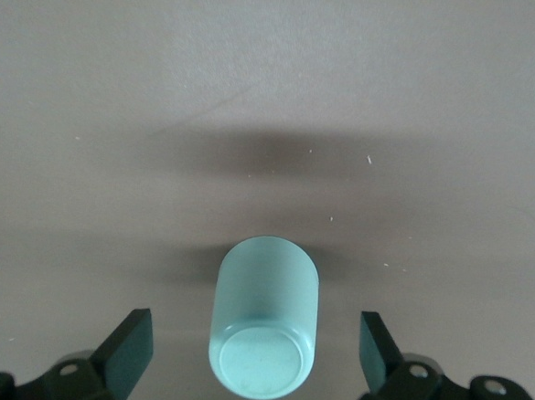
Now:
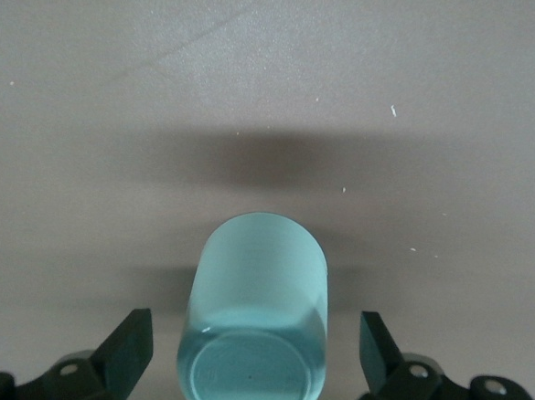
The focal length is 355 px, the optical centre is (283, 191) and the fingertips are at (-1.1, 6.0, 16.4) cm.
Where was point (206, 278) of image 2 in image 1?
[226, 292]
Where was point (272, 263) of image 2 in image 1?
[277, 279]
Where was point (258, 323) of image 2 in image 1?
[267, 322]
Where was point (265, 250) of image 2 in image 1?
[271, 269]
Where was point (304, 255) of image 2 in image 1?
[300, 271]
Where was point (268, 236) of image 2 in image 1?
[274, 257]
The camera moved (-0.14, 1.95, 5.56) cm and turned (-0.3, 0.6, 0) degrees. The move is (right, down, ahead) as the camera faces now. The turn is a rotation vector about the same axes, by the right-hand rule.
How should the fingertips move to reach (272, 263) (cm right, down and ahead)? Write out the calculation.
Match in image 1: (277, 279)
Lens distortion: small
With the camera's turn undone = (277, 279) rotated by (0.3, -0.6, 0) degrees = (273, 277)
Parallax in y = 277 - 263 = 14 px
Pixels from centre = 277 - 191 = 86 px
Depth = (focal length × move down - pixels from centre × move ahead) / parallax = (355 × 1.95 - 86 × 5.56) / 14 = (692.25 - 478.16) / 14 = 214.09 / 14 = 15.3 cm
Right of the camera = (x - centre x) × depth / focal length = (272 - 283) × 15.3 / 355 = -0.5 cm
Down from the camera = (y - centre y) × depth / focal length = (263 - 191) × 15.3 / 355 = 3.1 cm
Offset = (right, down, depth) - fingertips = (-0.5, 3.1, 15.3) - (-1.1, 6.0, 16.4) = (0.6, -2.9, -1.1) cm
Is that point where the fingertips would close? no
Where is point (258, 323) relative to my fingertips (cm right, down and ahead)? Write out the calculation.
Match in image 1: (267, 322)
Lens distortion: small
With the camera's turn undone = (267, 322) rotated by (0.3, -0.6, 0) degrees = (263, 320)
Parallax in x = 263 - 258 = 5 px, too small to triangulate
Depth by eye ≈ 11.5 cm
Right of the camera = (x - centre x) × depth / focal length = (258 - 283) × 11.5 / 355 = -0.8 cm
Down from the camera = (y - centre y) × depth / focal length = (323 - 191) × 11.5 / 355 = 4.3 cm
Offset = (right, down, depth) - fingertips = (-0.8, 4.3, 11.5) - (-1.1, 6.0, 16.4) = (0.3, -1.7, -4.9) cm
Is that point where the fingertips would close? no
